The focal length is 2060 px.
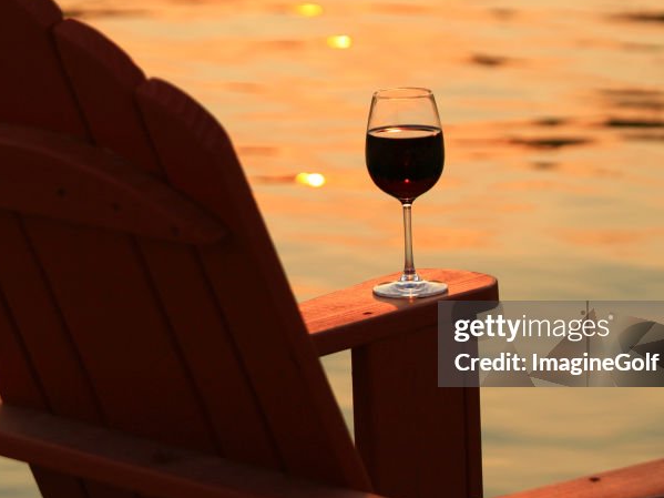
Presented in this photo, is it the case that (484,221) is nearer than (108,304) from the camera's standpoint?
No

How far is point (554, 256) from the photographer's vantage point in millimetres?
5905

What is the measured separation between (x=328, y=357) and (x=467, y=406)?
205 cm

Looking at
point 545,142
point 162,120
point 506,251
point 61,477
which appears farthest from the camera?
point 545,142

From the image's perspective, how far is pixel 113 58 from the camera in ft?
7.63

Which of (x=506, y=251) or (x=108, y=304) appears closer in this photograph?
(x=108, y=304)

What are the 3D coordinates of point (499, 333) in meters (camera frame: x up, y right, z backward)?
(-0.15, 0.30, -3.66)

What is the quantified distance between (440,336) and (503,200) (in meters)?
3.37

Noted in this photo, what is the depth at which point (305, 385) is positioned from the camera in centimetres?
236

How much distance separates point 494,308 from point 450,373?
12cm

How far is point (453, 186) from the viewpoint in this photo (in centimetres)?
674

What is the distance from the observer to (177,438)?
258cm

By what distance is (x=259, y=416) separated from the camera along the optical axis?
96.5 inches

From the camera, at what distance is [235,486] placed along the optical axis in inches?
95.1

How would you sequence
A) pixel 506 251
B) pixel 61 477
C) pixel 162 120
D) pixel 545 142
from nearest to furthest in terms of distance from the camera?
1. pixel 162 120
2. pixel 61 477
3. pixel 506 251
4. pixel 545 142

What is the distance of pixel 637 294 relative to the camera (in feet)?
18.2

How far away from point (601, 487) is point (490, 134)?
509 centimetres

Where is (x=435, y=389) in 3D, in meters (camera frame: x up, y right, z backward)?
(-0.22, 0.16, -3.25)

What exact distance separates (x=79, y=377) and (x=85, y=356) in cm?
4

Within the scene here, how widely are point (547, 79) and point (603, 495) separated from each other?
6.05 metres

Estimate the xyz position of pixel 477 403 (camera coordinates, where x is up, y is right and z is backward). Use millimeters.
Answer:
(-247, 232, -3308)

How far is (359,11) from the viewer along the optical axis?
31.7ft

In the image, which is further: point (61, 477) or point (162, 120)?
point (61, 477)
